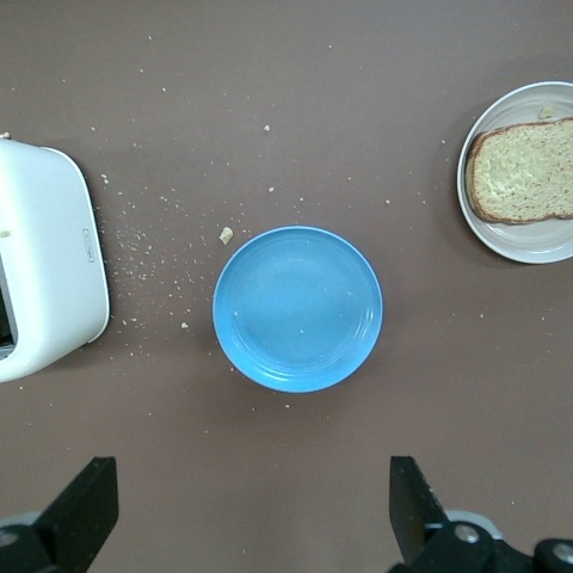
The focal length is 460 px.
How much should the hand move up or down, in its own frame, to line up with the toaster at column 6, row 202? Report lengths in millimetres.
The gripper should go 117 millimetres up.

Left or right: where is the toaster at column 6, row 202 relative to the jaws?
Left, that's it.

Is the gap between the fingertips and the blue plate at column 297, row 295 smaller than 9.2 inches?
No

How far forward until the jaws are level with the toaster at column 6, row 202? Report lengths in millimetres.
Roughly 233 millimetres ahead of the tips.

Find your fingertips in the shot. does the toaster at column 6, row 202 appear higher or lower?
In the shot, the toaster at column 6, row 202 appears higher than the fingertips.

